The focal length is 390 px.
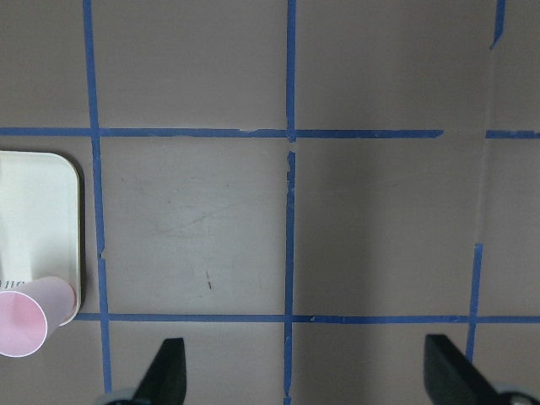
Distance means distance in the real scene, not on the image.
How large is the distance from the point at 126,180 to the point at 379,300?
35.6 cm

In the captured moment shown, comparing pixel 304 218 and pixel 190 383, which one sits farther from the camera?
pixel 190 383

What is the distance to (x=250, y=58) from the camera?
46.5 centimetres

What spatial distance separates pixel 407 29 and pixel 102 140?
0.39 m

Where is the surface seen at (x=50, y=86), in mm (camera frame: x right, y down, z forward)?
(-269, -142, 472)

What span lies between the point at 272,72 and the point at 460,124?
23.6 cm

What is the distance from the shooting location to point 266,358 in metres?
0.52

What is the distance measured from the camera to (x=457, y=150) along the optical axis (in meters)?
0.48

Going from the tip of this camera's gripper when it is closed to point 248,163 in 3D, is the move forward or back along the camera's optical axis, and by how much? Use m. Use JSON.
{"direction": "forward", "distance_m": 0.323}

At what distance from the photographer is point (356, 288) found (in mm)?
505

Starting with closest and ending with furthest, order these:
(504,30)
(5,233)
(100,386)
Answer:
(504,30)
(5,233)
(100,386)

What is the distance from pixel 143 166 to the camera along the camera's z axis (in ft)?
1.59

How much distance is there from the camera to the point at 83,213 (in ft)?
1.62

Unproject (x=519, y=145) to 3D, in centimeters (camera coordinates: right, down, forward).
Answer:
(30.2, -7.2, 47.8)

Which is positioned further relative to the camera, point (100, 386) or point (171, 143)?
point (100, 386)

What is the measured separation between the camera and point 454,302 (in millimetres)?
507

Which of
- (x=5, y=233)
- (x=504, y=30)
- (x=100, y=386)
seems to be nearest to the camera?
(x=504, y=30)

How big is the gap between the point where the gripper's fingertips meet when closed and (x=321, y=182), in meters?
0.34

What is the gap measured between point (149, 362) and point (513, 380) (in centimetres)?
48.8

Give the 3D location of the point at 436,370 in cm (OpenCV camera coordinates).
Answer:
(5.7, 5.8, 13.5)

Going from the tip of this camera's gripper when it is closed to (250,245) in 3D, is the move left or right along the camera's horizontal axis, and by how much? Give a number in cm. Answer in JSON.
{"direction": "left", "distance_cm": 4.1}

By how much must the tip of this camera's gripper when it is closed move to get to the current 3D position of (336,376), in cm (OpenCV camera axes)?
(7.3, 17.4, 36.3)

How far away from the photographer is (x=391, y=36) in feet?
1.51

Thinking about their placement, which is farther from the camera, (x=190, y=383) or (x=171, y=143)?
(x=190, y=383)

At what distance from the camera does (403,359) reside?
51.9 cm

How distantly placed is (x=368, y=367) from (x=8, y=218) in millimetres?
504

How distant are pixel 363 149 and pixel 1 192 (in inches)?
17.88
